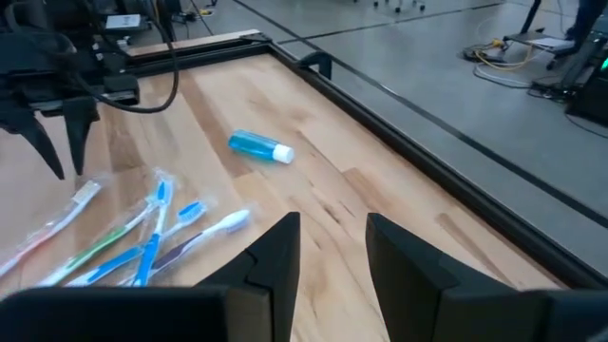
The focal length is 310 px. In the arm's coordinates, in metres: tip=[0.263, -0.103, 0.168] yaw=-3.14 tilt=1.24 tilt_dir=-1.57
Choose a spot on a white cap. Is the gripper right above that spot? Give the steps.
White cap: at (283, 154)
Where the gripper would land: below the image
Gap right in the image ~ -0.037 m
Gap up in the image ~ 0.259 m
Image right, in the arm's axes = (cos(yaw), sin(yaw)) = (cos(-3.14), sin(-3.14)) = (-1.000, -0.002)
Image up, in the arm's axes = (-sin(yaw), cos(yaw)) = (0.002, -1.000)
Move = gap right * image right + gap up * image up = -0.037 * (-1.000, -0.002) + 0.259 * (0.002, -1.000) = (0.038, -0.259) m
Target = tip + move = (0.263, -0.103) + (0.038, -0.259) = (0.301, -0.362) m
Distance to move = sqrt(0.038**2 + (-0.259)**2) = 0.262 m
Lined up (within 0.02 m)? 0.262 >= 0.02, so no
